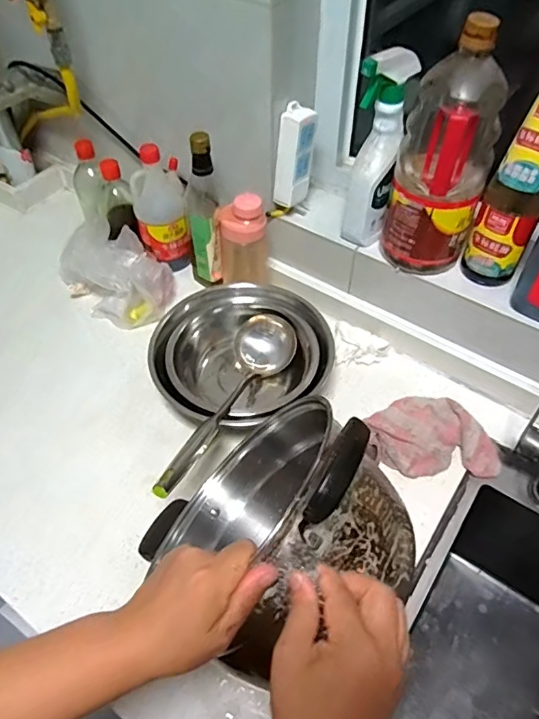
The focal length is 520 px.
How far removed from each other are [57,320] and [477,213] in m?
0.643

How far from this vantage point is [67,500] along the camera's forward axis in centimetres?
64.4

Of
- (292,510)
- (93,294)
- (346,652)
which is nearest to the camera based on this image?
(346,652)

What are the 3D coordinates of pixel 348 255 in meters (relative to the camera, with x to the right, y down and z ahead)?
(0.116, -0.154, 0.759)

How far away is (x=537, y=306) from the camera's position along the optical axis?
2.093 ft

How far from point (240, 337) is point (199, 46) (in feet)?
1.438

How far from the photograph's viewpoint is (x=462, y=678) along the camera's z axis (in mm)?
701

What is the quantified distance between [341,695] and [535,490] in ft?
1.554

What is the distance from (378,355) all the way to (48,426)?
0.489m

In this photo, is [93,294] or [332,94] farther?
[93,294]

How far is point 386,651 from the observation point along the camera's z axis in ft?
1.000

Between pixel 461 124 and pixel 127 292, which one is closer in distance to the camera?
pixel 461 124

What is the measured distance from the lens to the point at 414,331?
772mm

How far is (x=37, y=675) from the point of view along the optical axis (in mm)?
311

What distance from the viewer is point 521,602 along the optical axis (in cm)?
75.6

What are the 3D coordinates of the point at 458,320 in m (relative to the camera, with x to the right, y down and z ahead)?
(0.261, -0.054, 0.711)

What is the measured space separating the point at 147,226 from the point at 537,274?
0.576 metres

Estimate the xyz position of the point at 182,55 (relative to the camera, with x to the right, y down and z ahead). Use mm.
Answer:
(-134, -469, 796)

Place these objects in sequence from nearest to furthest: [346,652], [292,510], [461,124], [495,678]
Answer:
1. [346,652]
2. [292,510]
3. [461,124]
4. [495,678]

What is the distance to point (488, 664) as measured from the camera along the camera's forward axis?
28.00 inches

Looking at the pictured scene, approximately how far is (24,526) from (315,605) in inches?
17.44

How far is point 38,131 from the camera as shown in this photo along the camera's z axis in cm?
104.5
